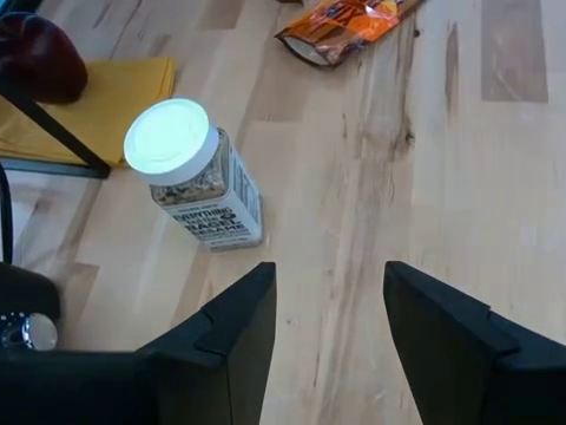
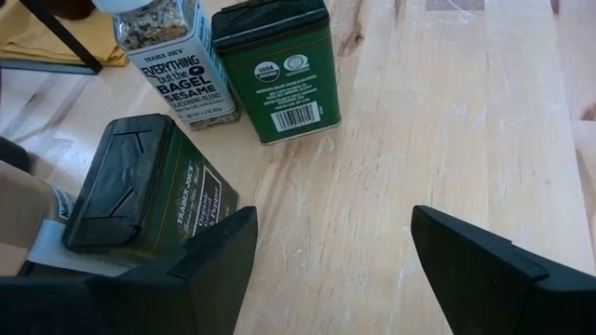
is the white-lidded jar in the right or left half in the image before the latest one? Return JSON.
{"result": "left"}
